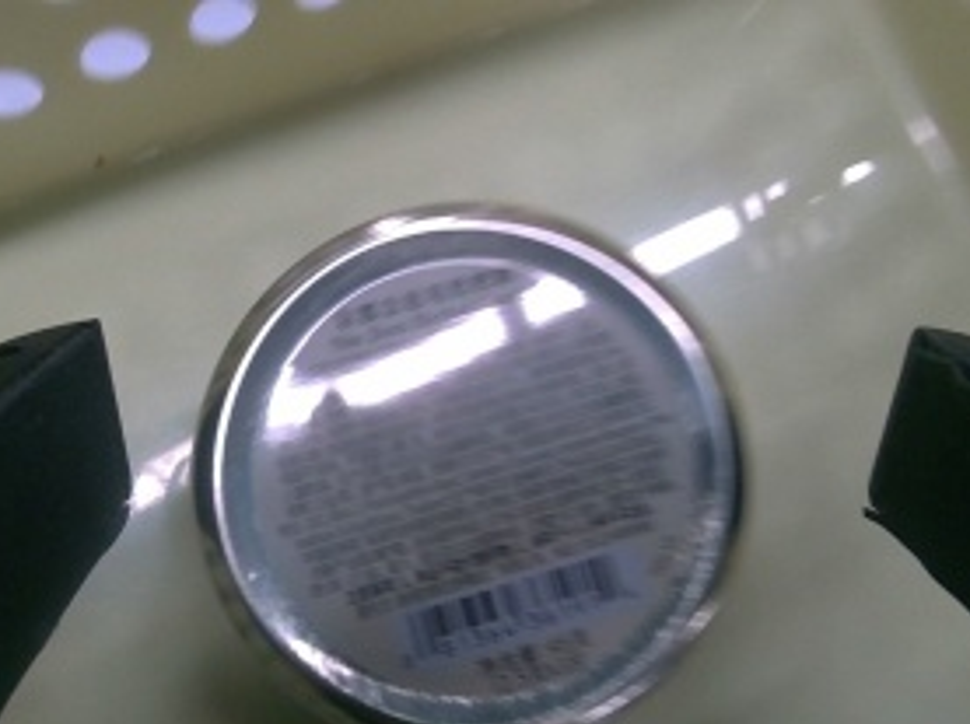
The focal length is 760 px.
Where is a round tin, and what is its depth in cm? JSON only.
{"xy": [467, 477], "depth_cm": 9.0}
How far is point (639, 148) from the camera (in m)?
0.120
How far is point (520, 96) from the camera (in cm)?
12.0
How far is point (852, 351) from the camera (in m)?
0.118
